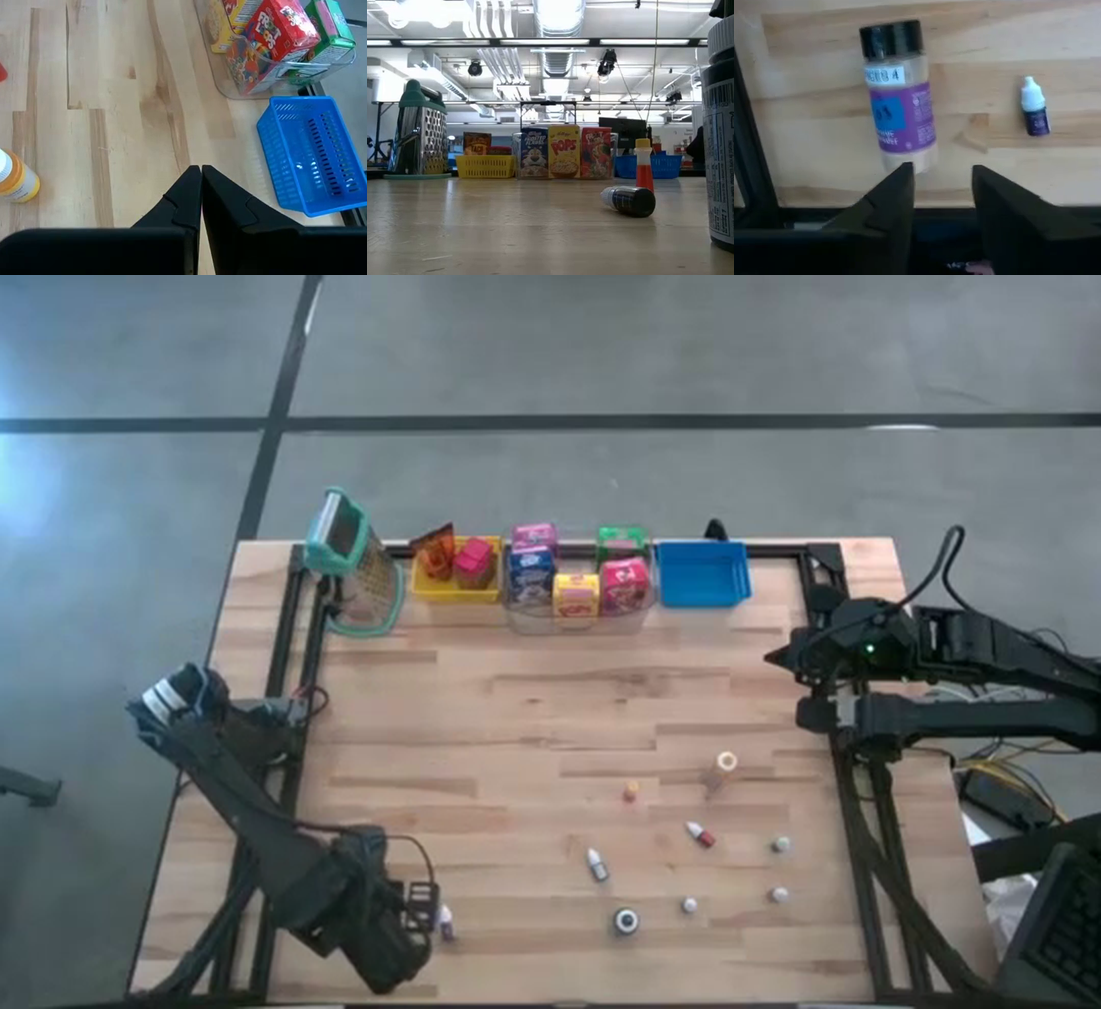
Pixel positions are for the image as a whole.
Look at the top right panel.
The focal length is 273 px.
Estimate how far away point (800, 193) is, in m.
0.275
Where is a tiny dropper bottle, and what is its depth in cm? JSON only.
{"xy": [1033, 107], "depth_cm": 21.3}
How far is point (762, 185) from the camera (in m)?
0.262
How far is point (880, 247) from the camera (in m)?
0.058
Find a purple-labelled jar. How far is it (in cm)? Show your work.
Position in the image: (896, 98)
Opposite edges: (869, 102), (930, 94)
Size in pixels = sqrt((930 - 869)^2 + (102 - 94)^2) = 62 px
True size ≈ 4.4 cm
Depth = focal length * true size / size in pixels = 273 * 4.4 / 62 = 19.4 cm
